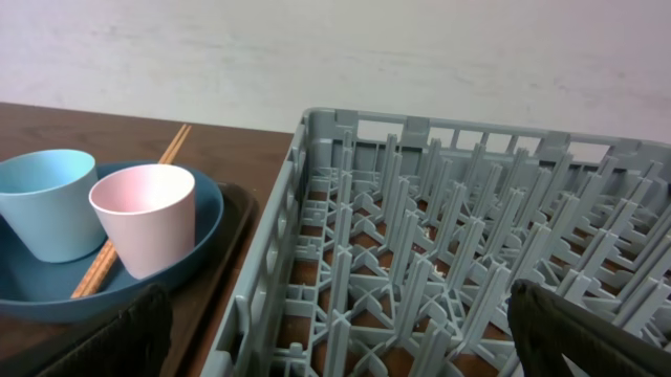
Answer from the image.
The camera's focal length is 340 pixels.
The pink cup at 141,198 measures 6.9 cm across.
